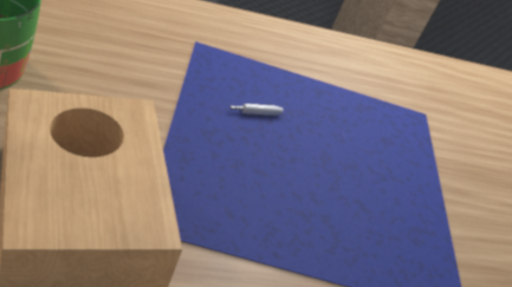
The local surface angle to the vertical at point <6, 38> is 3°.
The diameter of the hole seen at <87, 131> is 2 inches.
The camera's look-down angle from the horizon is 39°.
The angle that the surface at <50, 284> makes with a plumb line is 0°.
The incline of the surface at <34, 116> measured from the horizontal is 0°.
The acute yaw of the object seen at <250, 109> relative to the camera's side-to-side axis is 16°.
